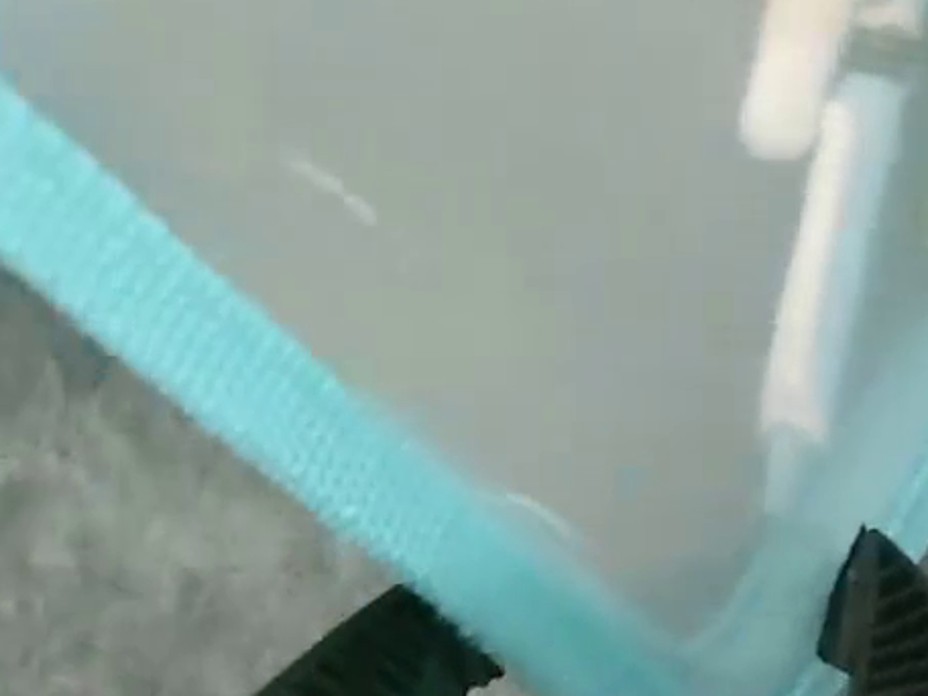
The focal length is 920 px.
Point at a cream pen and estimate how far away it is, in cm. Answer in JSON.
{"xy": [837, 249], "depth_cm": 15.9}
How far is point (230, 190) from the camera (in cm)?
15.5
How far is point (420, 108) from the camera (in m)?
0.156
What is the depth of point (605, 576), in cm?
15.9
